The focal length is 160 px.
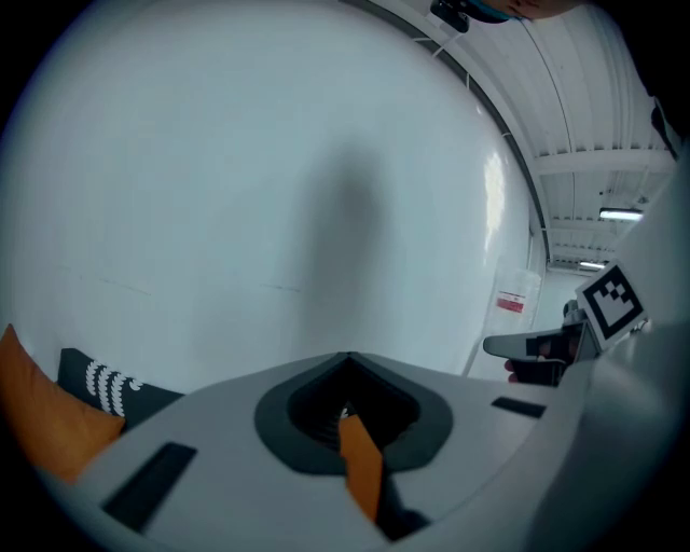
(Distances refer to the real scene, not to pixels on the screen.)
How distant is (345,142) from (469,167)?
2.077 ft

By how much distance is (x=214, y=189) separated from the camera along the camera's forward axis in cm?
25.8

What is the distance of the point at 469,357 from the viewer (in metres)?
0.81

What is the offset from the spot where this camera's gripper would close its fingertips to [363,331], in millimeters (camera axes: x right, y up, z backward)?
(47, -106, -344)

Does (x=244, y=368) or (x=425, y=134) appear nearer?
(x=244, y=368)

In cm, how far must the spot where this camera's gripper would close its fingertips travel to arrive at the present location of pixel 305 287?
27.9

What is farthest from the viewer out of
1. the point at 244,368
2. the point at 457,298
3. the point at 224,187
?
the point at 457,298

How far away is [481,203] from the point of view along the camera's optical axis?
62.2 centimetres

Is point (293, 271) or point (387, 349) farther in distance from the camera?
point (387, 349)

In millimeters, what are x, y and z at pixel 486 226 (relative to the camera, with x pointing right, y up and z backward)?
(734, 257, -665)

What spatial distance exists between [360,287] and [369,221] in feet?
0.57

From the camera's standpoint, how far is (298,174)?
32.1 centimetres

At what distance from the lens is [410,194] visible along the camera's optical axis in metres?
0.45

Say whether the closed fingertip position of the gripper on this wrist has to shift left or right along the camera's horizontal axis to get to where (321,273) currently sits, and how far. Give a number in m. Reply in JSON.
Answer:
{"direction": "left", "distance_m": 0.062}

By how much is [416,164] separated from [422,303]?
0.47 m

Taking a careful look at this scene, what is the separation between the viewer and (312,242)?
359 millimetres

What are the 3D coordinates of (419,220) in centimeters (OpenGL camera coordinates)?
(23.8, 17.8, -47.4)

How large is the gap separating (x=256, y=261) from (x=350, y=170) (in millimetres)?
313

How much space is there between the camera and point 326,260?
0.38 m

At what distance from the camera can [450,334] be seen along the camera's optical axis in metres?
0.65

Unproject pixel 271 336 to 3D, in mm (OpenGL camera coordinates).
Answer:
(-174, -143, -353)

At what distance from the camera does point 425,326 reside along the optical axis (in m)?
0.56

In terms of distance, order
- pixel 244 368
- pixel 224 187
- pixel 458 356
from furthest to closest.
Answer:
pixel 458 356
pixel 244 368
pixel 224 187

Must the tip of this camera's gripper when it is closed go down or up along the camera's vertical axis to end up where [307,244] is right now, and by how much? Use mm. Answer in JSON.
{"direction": "up", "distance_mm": 126}

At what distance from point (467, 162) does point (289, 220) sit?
821 mm

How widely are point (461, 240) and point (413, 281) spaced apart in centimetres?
32.3

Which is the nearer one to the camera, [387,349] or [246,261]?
[246,261]
